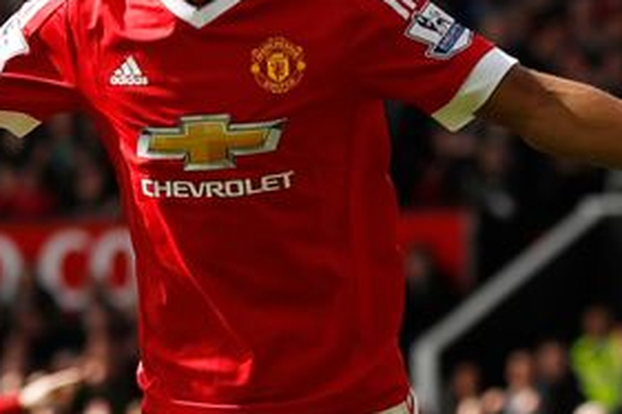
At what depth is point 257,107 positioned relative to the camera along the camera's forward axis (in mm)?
13093

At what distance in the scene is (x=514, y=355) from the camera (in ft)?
122

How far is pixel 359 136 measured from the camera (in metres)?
13.4

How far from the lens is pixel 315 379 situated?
13400 mm

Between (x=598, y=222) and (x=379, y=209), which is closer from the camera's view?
(x=379, y=209)

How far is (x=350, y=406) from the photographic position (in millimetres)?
13479

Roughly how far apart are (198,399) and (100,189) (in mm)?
25872

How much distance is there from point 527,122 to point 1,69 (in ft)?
4.52

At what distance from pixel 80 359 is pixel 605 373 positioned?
3.64m

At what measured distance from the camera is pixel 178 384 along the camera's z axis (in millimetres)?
13498

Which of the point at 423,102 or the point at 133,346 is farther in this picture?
the point at 133,346

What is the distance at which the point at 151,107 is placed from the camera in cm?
1324

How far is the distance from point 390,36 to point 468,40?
0.18 metres

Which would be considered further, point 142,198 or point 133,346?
point 133,346

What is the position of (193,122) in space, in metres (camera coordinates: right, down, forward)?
(-0.27, -0.19, 13.15)

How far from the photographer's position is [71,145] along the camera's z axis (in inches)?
1569

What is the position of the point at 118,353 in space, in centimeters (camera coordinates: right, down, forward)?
(-116, 88, 3455)

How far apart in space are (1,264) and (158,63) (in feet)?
86.0

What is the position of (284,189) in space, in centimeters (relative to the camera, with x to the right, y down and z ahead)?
(-6, -4, 1320)

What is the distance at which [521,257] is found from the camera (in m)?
38.0

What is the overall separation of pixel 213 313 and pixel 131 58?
2.04ft
